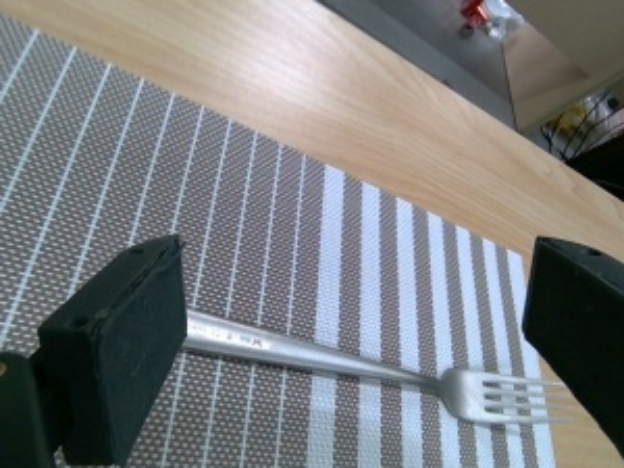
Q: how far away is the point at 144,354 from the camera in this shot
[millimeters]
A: The point at 144,354 sits about 78mm away.
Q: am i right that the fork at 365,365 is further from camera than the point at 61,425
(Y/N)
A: Y
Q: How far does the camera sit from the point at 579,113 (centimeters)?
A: It's roughly 201.8cm from the lens.
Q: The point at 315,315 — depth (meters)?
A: About 0.184m from the camera.
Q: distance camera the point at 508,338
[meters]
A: About 0.246m from the camera.
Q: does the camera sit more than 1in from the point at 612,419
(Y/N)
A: Y
